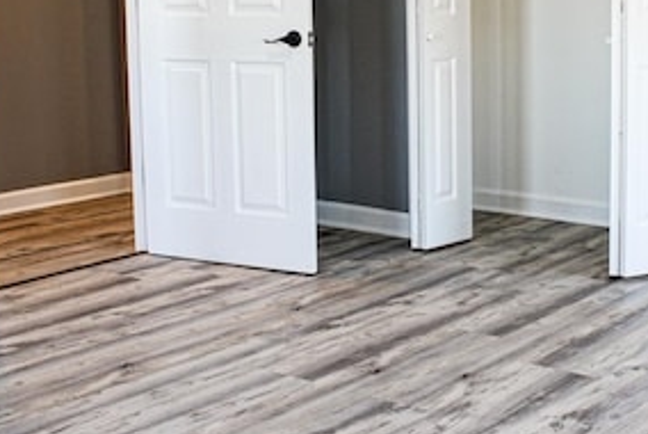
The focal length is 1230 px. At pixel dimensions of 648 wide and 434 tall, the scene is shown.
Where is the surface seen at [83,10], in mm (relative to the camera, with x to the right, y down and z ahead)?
(-1373, -1187, 7181)

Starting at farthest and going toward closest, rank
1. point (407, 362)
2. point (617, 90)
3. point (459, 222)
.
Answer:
point (459, 222) → point (617, 90) → point (407, 362)

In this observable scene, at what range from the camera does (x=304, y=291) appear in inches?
198

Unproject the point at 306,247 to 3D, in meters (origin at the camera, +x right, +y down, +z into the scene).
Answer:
(-0.07, 0.13, 5.28)

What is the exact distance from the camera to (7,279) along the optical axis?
5.37 meters

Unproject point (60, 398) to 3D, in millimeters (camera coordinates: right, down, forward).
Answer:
(-796, 550, 3873)

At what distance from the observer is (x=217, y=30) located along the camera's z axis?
5.38 metres

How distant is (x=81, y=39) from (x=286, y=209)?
2.47 metres

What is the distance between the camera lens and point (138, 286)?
17.1 ft

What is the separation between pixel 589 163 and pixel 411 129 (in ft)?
3.81

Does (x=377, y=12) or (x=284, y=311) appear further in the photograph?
(x=377, y=12)

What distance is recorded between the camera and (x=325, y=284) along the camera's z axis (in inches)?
203

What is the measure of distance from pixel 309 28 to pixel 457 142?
1.01m

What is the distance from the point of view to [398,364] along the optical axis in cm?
407

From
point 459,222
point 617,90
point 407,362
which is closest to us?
point 407,362

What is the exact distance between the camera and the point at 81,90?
7217mm

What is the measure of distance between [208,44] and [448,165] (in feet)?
4.03

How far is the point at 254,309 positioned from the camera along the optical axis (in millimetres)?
4794

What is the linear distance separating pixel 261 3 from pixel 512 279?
1.57 m

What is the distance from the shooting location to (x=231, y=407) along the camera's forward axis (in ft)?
12.2

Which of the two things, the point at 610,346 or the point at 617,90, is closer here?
the point at 610,346

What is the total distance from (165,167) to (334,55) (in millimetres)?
1110

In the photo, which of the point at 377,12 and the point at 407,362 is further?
the point at 377,12
